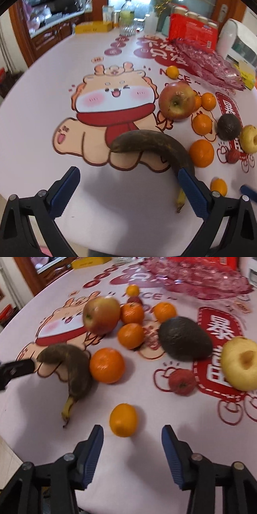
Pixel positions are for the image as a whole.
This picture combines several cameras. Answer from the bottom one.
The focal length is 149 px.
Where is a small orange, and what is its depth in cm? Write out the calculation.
Location: (123, 420)
Endpoints: (123, 403), (123, 437)
Size in pixels = 437 - 403 = 34 px
Real size ~ 3.6 cm
Distance = focal length * real size / size in pixels = 149 * 3.6 / 34 = 15.8 cm
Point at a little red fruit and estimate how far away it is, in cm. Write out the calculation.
Location: (181, 381)
Endpoints: (182, 368), (182, 395)
Size in pixels = 395 - 368 = 27 px
Real size ~ 3.1 cm
Distance = focal length * real size / size in pixels = 149 * 3.1 / 27 = 17.1 cm
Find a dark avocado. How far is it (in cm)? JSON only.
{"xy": [184, 338], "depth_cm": 16.5}
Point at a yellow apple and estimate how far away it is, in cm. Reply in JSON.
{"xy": [245, 363], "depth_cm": 13.6}
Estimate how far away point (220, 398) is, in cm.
16.8
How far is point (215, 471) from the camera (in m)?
0.061
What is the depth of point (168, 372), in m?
0.193
